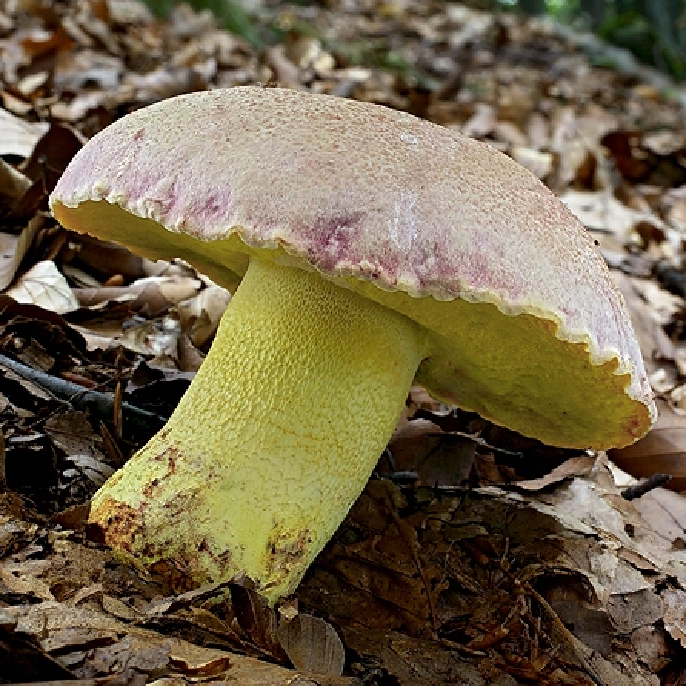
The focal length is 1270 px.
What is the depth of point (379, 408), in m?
0.26
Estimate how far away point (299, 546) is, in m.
0.26
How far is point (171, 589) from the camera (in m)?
0.25
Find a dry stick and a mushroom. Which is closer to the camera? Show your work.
Dry stick: at (80, 394), depth ≈ 28.6 cm
Mushroom: at (337, 313), depth ≈ 25.1 cm
Comparison: 25.1 < 28.6
Closer to the camera: mushroom
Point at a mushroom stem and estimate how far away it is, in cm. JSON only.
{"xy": [265, 436], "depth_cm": 25.2}
